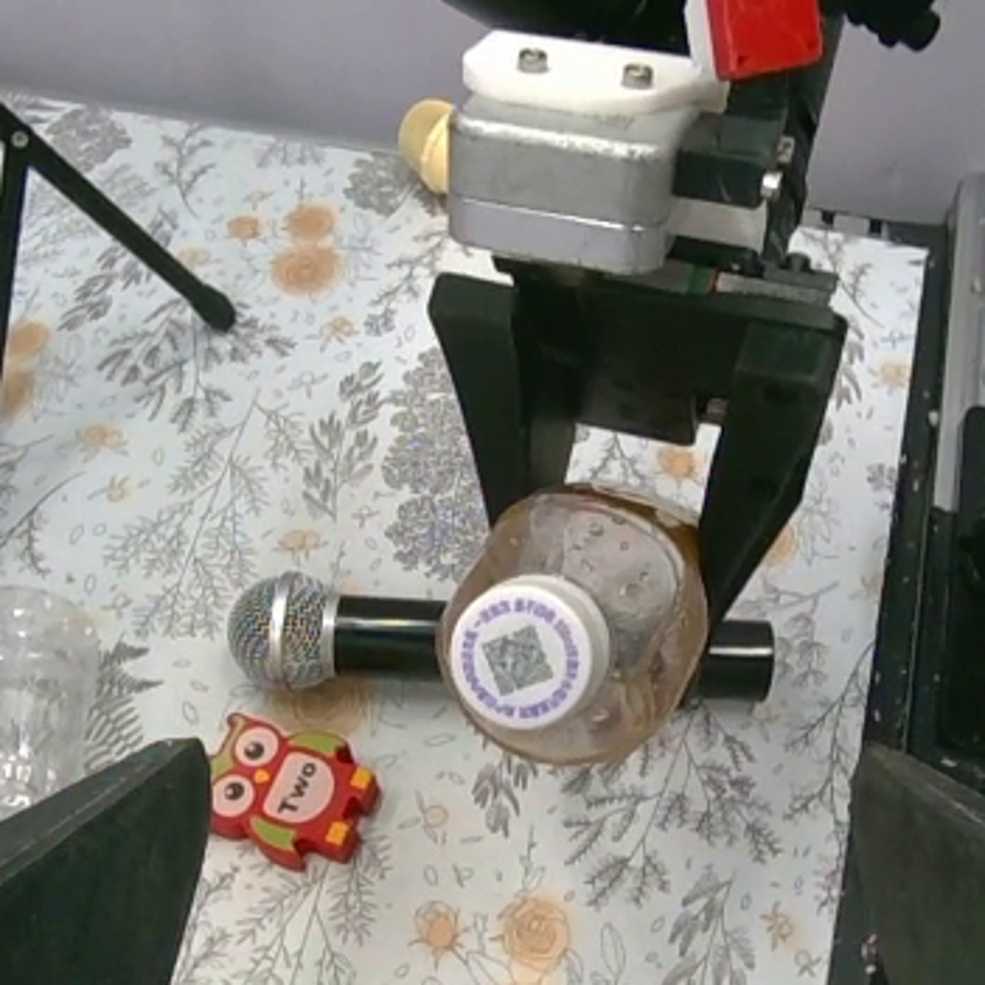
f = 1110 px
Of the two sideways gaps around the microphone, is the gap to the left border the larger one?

no

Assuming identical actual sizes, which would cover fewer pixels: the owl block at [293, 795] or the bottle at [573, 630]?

the owl block

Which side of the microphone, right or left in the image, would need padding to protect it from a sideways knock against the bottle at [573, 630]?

right

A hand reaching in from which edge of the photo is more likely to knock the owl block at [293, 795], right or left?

left

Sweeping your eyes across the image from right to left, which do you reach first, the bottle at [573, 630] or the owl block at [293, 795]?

the bottle

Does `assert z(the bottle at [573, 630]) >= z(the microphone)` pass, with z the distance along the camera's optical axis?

no

